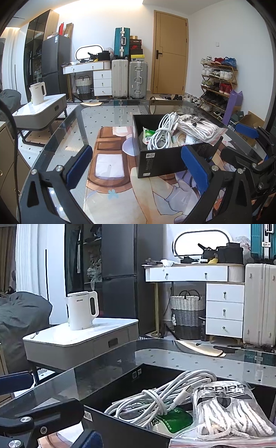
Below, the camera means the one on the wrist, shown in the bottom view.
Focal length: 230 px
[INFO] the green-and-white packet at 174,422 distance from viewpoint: 8.4in
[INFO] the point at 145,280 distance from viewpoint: 94.5in
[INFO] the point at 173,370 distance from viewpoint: 10.9in
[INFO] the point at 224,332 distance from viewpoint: 77.0in
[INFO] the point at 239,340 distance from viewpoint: 75.4in
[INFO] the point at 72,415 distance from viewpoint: 6.1in
